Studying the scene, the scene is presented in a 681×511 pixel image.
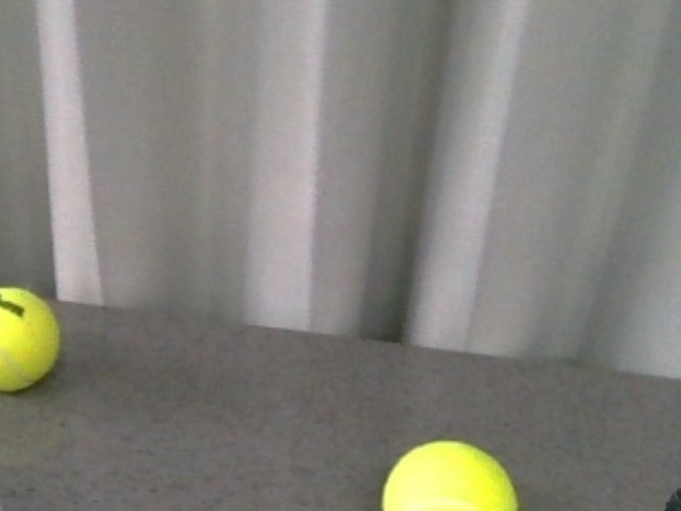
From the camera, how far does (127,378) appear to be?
59.1cm

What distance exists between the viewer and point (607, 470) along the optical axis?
1.830ft

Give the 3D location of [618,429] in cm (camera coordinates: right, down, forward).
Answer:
(18.1, 11.6, 60.1)

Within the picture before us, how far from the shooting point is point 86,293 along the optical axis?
66.9cm

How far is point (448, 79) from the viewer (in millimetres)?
592

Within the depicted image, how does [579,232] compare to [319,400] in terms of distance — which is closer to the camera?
[319,400]

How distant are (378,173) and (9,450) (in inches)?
12.24

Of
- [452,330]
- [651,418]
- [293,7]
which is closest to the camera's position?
[293,7]

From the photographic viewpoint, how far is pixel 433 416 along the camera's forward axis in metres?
0.590

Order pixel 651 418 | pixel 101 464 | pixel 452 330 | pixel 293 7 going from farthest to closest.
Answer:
1. pixel 452 330
2. pixel 651 418
3. pixel 293 7
4. pixel 101 464

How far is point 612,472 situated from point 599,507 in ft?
0.124

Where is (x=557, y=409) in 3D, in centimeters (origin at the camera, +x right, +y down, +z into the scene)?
(14.5, 10.6, 61.4)

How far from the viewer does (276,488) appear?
0.507 meters

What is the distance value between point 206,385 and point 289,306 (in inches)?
3.92

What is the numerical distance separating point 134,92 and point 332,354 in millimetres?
237

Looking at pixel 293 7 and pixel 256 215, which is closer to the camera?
pixel 293 7

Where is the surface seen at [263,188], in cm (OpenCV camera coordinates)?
(-5.6, -4.7, 62.4)

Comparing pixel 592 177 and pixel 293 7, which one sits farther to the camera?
pixel 592 177

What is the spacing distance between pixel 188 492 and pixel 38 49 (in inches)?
12.17

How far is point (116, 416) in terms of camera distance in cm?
55.1

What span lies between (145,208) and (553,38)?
0.299 meters

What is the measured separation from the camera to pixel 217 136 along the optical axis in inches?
24.58

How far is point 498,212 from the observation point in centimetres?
61.2
